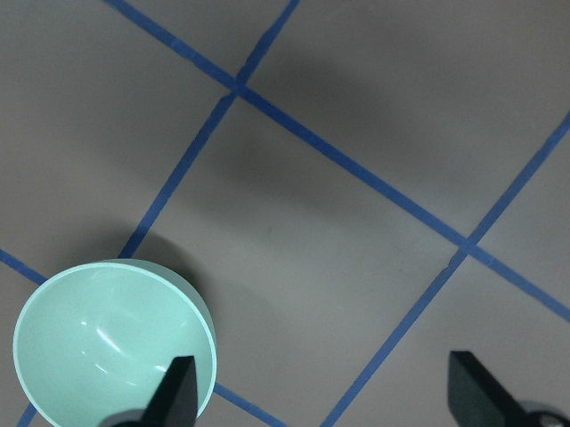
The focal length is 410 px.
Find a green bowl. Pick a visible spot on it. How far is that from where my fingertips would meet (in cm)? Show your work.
Where the fingertips would meet: pixel (319, 363), depth ≈ 16.0 cm
Green bowl: pixel (101, 329), depth ≈ 35.2 cm
Ahead = object depth − fingertip depth = 35.2 − 16.0 = 19.2 cm
Right of the fingertips ≈ -17.0 cm
Down from the fingertips ≈ 4.0 cm
Straight-line distance = √(ahead² + right² + down²) = √(19.2² + (-17.0)² + 4.0²) = 26.0 cm
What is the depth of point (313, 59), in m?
0.324
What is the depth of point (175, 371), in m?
0.132
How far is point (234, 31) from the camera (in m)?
0.322
